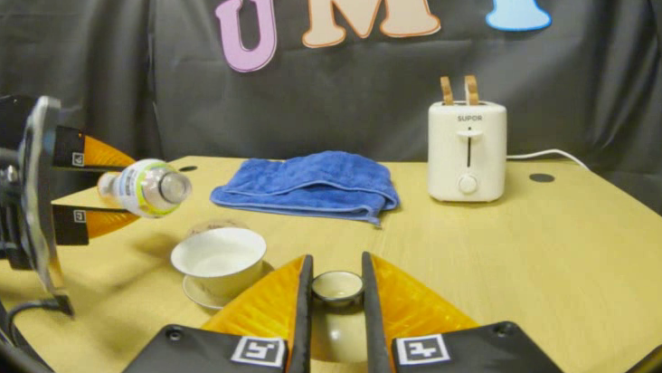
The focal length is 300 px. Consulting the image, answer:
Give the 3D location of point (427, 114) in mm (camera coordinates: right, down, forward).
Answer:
(229, -188, 639)

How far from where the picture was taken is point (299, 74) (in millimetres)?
730

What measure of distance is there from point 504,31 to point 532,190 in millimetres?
393

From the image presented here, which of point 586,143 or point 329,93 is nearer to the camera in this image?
point 586,143

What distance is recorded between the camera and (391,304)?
104 mm

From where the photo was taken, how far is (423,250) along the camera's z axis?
31.9cm

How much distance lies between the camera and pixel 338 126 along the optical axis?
0.748 metres

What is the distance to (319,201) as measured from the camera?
0.446 m

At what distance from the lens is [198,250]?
0.260 meters

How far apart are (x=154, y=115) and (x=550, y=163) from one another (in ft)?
4.186

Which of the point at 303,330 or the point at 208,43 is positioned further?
the point at 208,43

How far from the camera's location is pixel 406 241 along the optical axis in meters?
0.343

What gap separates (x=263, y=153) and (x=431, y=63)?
572 mm

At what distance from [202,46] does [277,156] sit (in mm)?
503

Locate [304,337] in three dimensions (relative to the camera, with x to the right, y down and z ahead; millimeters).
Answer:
(-9, 58, 85)

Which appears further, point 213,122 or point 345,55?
point 213,122

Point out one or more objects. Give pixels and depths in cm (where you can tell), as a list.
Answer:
- cable [539, 154]
- bottle [146, 186]
- worktop [529, 262]: 25.0 cm

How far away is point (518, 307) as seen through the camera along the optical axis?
196mm
